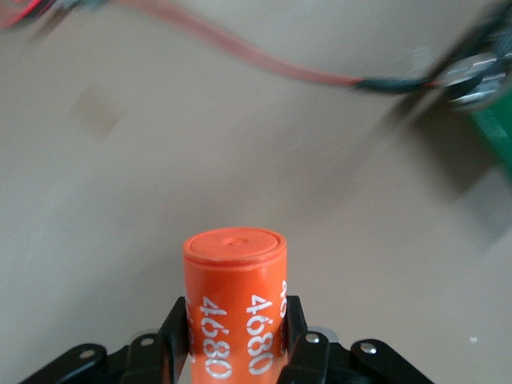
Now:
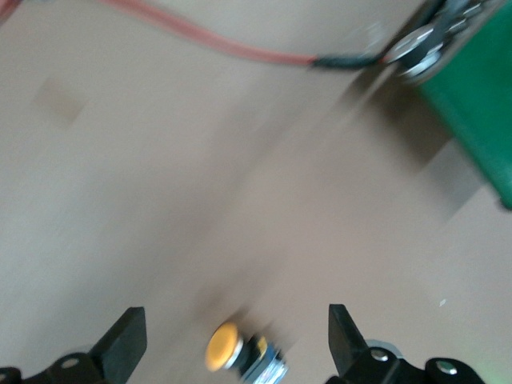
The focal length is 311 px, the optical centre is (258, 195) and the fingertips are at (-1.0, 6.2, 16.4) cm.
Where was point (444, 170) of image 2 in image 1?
[485, 199]
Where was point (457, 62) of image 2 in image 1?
out of view
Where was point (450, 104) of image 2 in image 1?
[505, 134]
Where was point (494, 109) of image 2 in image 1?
out of view
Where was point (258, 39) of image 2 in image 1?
[302, 58]
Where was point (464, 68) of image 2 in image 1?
out of view
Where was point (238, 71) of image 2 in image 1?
[278, 89]
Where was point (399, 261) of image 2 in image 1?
[430, 292]
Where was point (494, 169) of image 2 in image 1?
out of view
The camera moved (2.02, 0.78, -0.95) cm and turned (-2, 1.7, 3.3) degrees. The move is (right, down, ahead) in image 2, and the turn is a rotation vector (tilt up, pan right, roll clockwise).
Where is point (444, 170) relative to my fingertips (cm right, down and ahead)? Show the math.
Match in image 1: (485, 199)
Lens distortion: small
Corrected for the turn = (485, 199) rotated by (2, -1.7, -3.3) degrees = (471, 176)
Parallax in x = 471 - 444 = 27 px
Pixels from centre = 471 - 258 = 213 px
Depth = (focal length * move right - pixels from centre * move ahead) / parallax = (311 * 2.02 - 213 * (-0.95)) / 27 = (628.22 - (-202.35)) / 27 = 830.57 / 27 = 30.8 cm
Right of the camera = (x - centre x) * depth / focal length = (444 - 258) * 30.8 / 311 = 18.4 cm
Down from the camera = (y - centre y) * depth / focal length = (170 - 195) * 30.8 / 311 = -2.5 cm
Offset = (right, down, depth) - fingertips = (18.4, -2.5, 30.8) - (-1.0, 6.2, 16.4) = (19.4, -8.7, 14.4) cm
Between the fingers? no
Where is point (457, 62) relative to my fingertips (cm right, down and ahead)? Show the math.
Match in image 1: out of view, so can't triangulate
Depth by eye ≈ 21.6 cm
Right of the camera ≈ 14.0 cm
Down from the camera ≈ -9.4 cm
Offset = (right, down, depth) - fingertips = (14.0, -9.4, 21.6) - (-1.0, 6.2, 16.4) = (15.0, -15.6, 5.2) cm
Between the fingers? no
